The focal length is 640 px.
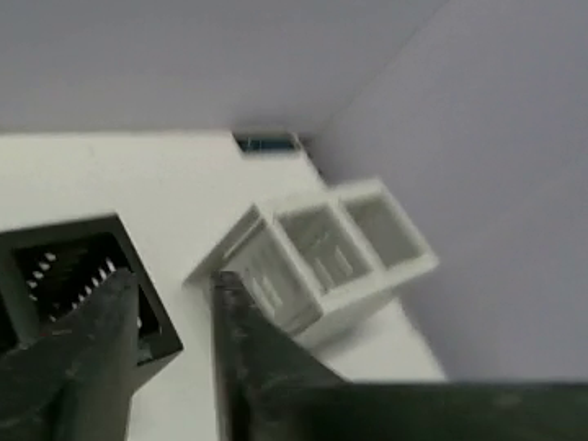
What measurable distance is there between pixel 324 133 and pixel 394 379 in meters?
0.369

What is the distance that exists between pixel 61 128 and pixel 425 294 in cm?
49.3

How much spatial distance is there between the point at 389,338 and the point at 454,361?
12.0cm

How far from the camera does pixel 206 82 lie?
0.684m

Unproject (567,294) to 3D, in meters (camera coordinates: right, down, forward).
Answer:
(0.288, 0.079, 0.733)

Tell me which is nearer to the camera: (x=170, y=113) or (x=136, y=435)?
(x=136, y=435)

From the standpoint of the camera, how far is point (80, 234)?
1.321 feet

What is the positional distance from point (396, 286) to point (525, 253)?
231 millimetres

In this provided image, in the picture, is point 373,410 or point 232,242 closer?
point 373,410

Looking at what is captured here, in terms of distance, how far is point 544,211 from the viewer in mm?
740

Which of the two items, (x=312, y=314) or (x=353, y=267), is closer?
(x=312, y=314)

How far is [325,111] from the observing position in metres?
0.891

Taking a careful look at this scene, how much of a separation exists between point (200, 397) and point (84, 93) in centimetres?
30.2

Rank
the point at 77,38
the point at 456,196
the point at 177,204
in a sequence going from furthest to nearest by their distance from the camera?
the point at 456,196 → the point at 177,204 → the point at 77,38

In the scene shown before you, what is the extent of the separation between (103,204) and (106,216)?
0.187 meters

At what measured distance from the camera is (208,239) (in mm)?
663

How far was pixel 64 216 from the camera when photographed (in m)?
0.564

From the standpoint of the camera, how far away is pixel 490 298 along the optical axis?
78.8 centimetres

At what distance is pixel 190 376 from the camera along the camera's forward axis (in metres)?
0.553

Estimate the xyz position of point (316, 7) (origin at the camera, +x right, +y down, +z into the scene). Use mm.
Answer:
(21, -221, 671)

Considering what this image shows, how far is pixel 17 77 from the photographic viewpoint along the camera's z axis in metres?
0.528

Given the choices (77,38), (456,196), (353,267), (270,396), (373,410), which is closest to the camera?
(373,410)

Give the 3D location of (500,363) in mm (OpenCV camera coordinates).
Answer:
(236, 166, 788)
